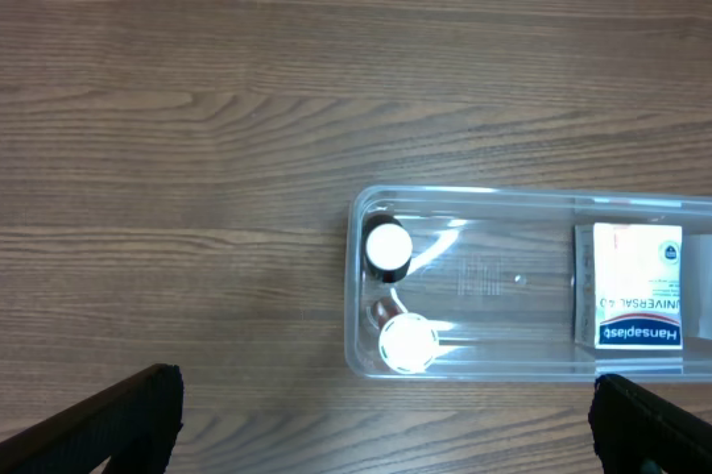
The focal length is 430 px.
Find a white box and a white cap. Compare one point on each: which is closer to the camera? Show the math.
White box: at (628, 317), depth ≈ 35.5 cm
White cap: at (408, 341), depth ≈ 24.2 cm
Depths: 24.2 < 35.5
Closer: white cap
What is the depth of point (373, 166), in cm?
39.0
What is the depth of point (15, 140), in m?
0.362
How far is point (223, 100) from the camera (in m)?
0.381
